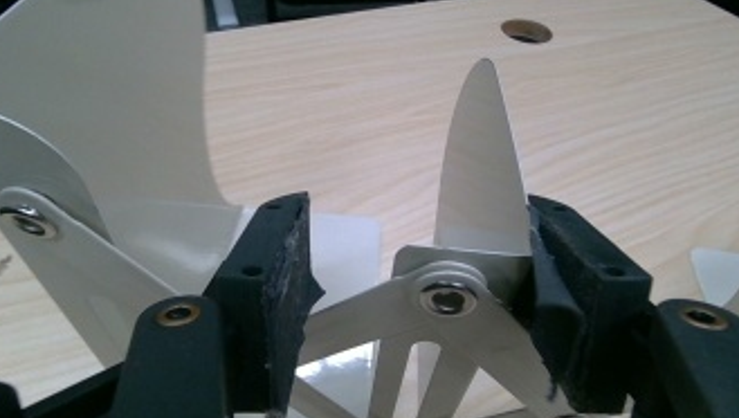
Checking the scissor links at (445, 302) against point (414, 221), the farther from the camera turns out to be point (414, 221).
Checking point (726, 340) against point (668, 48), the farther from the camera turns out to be point (668, 48).
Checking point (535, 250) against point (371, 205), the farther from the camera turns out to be point (371, 205).
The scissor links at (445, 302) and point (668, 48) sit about 20 inches from each other.
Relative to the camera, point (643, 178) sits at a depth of 13 inches.
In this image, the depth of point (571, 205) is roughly 12 inches.
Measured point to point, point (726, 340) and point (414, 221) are 9 inches apart.
